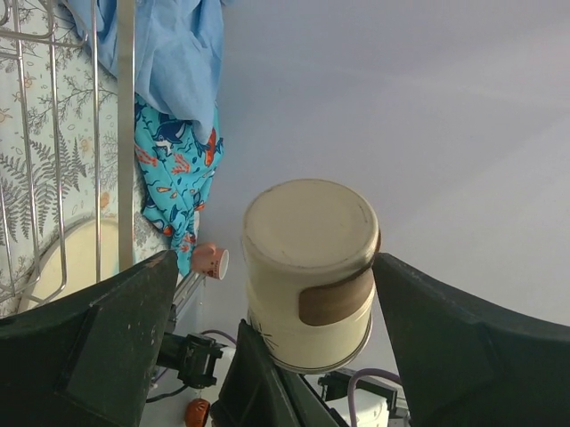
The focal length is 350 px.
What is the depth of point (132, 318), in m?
0.105
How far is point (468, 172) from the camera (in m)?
0.725
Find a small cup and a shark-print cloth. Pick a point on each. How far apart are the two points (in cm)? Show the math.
Small cup: at (210, 260), depth: about 76.0 cm
Shark-print cloth: at (179, 165), depth: about 54.5 cm
Gap across the image: about 17.5 cm
Depth gap = 76.0 - 54.5 = 21.5 cm
Distance = sqrt(gap across the image^2 + depth gap^2) = sqrt(17.5^2 + 21.5^2) = 27.7 cm
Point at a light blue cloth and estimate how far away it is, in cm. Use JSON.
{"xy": [179, 33], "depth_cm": 42.6}
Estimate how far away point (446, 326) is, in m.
0.085
